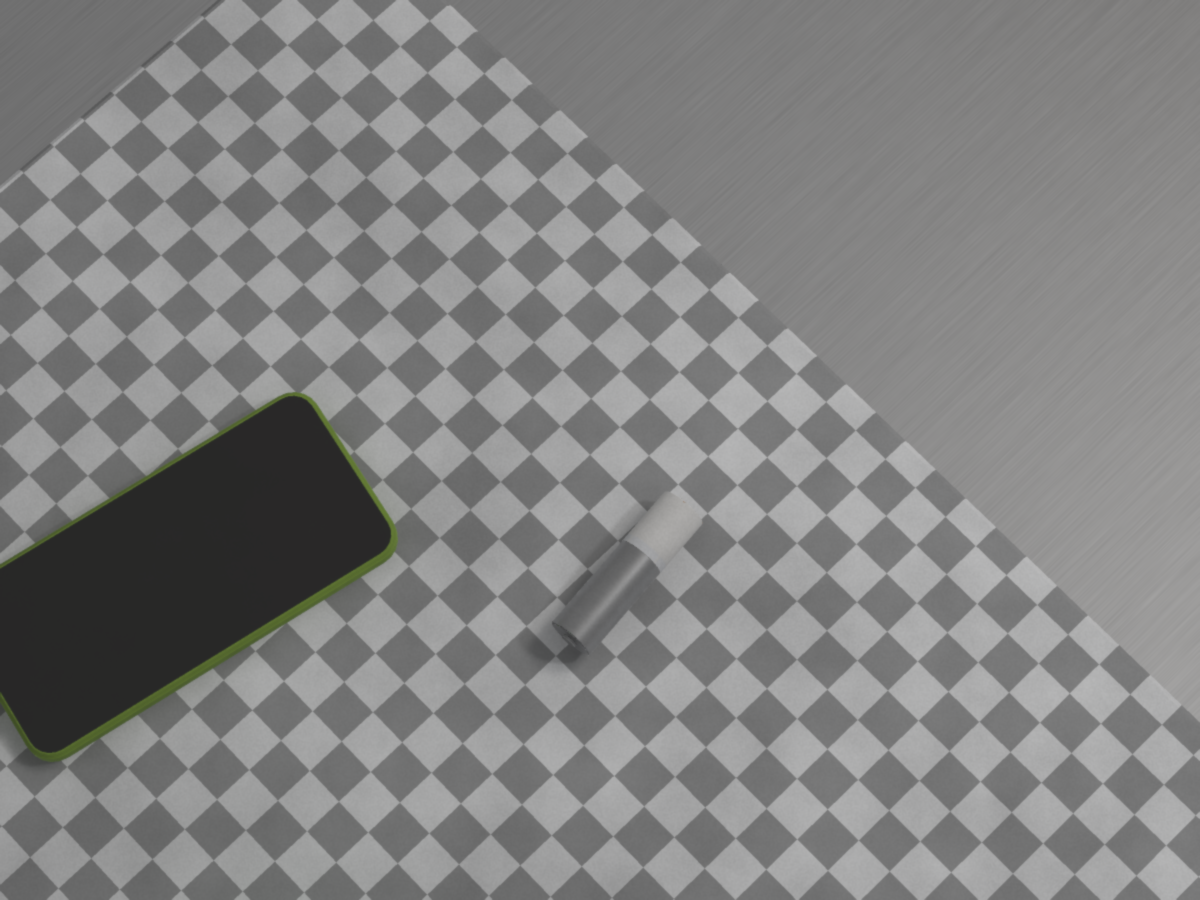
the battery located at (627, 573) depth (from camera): 43 inches
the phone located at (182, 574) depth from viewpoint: 43 inches
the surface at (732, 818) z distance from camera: 43 inches
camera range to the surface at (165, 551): 44 inches
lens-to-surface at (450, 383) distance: 45 inches
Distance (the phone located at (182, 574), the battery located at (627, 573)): 6 inches
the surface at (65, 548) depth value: 44 inches
